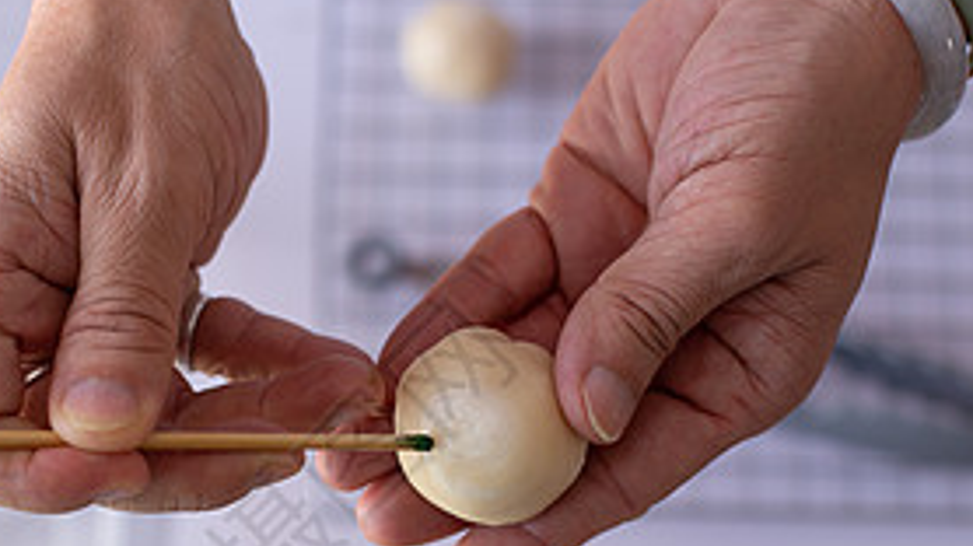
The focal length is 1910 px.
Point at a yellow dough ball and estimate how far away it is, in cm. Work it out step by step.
Pixel: (488, 428)
Endpoints: (442, 341), (533, 516)
Size in the image = √((533 − 442)² + (516 − 341)²) = 197 px
Real size ≈ 4.0 cm
Distance = focal length × real size ÷ size in the image = 1910 × 4.0 ÷ 197 = 38.8 cm
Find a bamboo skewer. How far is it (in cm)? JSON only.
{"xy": [43, 435], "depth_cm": 33.9}
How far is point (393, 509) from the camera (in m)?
0.43
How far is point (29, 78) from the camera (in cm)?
37.6
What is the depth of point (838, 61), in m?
0.40
